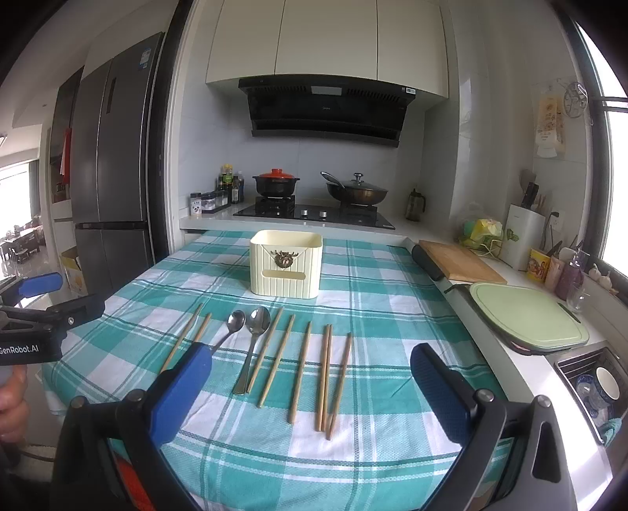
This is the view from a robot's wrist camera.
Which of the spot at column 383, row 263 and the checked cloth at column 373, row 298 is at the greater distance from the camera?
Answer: the spot at column 383, row 263
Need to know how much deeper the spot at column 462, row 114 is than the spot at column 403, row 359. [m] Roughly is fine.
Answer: about 0.38 m
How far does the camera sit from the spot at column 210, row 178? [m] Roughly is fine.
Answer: about 1.24 m
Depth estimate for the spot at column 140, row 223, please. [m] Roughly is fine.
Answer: about 0.96 m
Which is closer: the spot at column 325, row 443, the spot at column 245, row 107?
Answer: the spot at column 325, row 443
